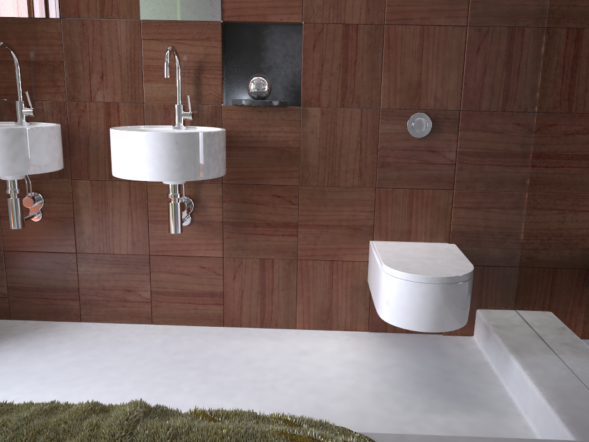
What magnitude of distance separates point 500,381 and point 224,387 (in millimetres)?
992

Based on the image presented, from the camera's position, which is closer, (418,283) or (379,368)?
(418,283)

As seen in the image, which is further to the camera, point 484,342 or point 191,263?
point 191,263

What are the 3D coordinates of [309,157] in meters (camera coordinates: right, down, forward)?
(0.06, -0.26, 2.29)

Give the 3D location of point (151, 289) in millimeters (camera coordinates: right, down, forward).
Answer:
(-622, 298, 2444)

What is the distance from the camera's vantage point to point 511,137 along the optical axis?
2.22 meters

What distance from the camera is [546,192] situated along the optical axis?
208 centimetres

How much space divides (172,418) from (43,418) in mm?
193

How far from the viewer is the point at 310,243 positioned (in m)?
2.36

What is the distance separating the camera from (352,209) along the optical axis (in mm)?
2325

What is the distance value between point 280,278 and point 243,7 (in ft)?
3.62

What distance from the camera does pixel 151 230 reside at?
7.81 feet

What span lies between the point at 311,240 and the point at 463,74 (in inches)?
35.3

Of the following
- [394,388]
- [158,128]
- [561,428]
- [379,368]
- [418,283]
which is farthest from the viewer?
[158,128]

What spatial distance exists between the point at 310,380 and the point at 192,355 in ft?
1.60

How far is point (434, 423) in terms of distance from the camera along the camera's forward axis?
69.3 inches

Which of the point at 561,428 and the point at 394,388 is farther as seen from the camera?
the point at 394,388

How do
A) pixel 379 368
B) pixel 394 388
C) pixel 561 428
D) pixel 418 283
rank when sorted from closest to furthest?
pixel 561 428, pixel 418 283, pixel 394 388, pixel 379 368

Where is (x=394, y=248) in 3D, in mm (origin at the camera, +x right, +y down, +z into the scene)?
(383, 105, 2135)

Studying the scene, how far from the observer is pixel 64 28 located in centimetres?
222

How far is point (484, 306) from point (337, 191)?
2.63 ft

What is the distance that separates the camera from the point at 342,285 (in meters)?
2.40

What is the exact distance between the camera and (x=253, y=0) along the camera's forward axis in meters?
2.17
